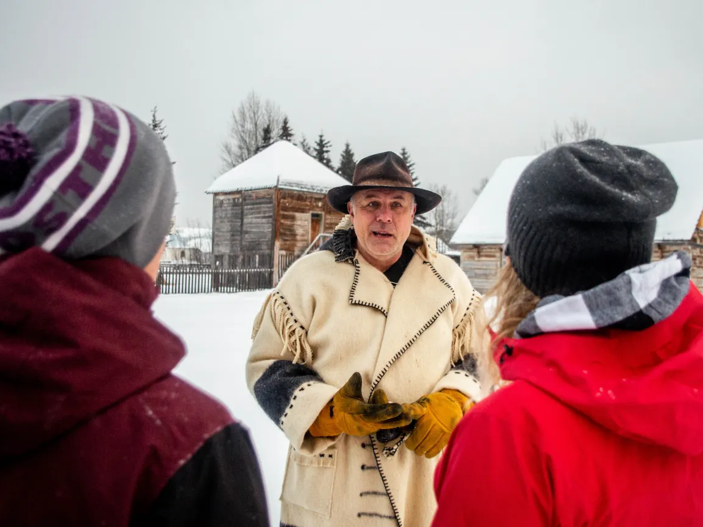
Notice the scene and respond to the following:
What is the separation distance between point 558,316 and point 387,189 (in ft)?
5.00

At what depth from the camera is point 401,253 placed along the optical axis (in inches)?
103

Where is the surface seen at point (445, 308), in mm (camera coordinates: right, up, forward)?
(440, -211, 2382)

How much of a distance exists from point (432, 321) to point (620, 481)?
1.38 meters

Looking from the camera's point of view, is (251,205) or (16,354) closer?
(16,354)

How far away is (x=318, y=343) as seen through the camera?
7.44ft

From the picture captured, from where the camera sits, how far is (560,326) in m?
1.02

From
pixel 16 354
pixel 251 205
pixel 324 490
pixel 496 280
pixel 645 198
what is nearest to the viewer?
pixel 16 354

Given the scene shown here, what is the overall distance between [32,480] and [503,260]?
650 inches

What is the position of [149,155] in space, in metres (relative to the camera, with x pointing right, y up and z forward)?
(-0.39, 0.21, 1.01)

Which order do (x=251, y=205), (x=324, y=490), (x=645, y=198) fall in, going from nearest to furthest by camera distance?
(x=645, y=198), (x=324, y=490), (x=251, y=205)

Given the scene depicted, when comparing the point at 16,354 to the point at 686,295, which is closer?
the point at 16,354

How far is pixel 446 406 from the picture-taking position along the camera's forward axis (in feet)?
6.86

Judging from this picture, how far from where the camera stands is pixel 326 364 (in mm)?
2227

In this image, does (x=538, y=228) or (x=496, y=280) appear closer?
(x=538, y=228)

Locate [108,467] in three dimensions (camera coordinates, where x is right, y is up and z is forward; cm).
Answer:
(-39, -33, 84)

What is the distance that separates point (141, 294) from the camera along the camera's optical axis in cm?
97

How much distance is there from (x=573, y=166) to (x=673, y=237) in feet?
60.1

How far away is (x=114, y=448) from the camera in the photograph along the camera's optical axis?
850 millimetres

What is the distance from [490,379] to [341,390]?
73 centimetres

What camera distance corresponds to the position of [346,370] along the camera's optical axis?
2.22 metres

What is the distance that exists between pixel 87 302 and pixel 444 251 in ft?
99.8

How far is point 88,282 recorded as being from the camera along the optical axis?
885mm
